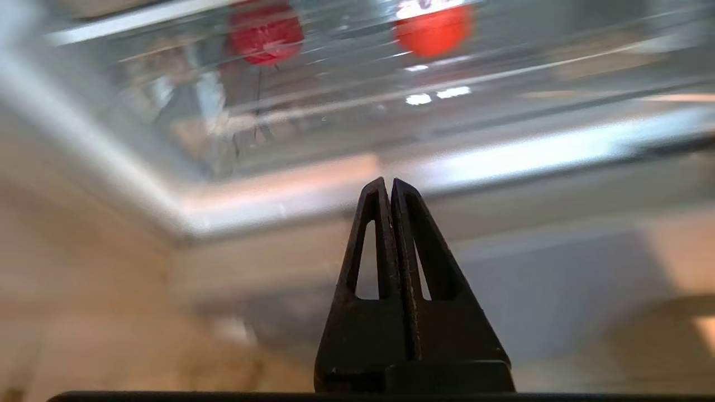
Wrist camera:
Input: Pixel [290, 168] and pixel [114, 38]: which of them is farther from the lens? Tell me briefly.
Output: Pixel [290, 168] is the more distant one.
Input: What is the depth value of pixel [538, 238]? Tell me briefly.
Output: It's 0.309 m away.
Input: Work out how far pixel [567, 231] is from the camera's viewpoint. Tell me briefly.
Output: 0.307 m, roughly.
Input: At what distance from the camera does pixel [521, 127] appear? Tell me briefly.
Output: Close to 0.311 m.
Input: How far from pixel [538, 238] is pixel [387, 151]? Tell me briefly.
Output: roughly 0.151 m
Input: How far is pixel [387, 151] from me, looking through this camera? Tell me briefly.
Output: Somewhere near 0.320 m.
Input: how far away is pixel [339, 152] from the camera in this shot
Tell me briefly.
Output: Roughly 0.326 m.
